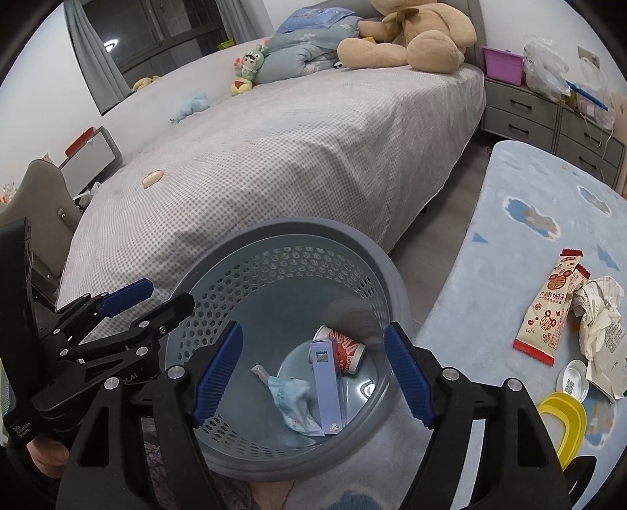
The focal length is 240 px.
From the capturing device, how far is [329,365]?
12.24 inches

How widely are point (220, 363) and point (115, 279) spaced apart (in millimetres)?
255

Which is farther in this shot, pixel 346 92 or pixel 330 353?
pixel 346 92

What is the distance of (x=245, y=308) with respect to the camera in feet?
1.106

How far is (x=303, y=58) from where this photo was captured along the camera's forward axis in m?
1.001

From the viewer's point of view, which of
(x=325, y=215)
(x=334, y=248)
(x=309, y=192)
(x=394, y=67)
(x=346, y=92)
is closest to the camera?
(x=334, y=248)

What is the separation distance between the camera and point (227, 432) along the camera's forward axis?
191 mm

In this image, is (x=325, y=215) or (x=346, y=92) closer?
(x=325, y=215)

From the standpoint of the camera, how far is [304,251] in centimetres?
29.2

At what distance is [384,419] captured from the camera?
128mm

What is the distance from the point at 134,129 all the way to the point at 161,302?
1.521 metres

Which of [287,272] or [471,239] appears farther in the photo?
[287,272]

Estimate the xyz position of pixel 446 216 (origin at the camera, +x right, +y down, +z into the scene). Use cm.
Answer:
(49.7, -14.8, 79.7)

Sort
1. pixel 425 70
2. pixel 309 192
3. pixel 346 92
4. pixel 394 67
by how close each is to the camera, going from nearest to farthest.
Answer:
pixel 309 192, pixel 346 92, pixel 425 70, pixel 394 67

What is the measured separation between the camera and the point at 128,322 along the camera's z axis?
23.2 centimetres

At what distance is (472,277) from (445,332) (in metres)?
0.061

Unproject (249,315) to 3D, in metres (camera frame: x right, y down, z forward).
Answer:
(-0.096, 0.091, 0.345)

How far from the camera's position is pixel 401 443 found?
11.7 cm

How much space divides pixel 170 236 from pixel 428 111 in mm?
648

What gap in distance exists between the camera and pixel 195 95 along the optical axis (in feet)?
4.058

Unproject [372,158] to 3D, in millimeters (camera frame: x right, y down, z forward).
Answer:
(111, -182, 421)

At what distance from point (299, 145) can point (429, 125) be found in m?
0.432

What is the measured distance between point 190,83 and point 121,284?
166.3cm
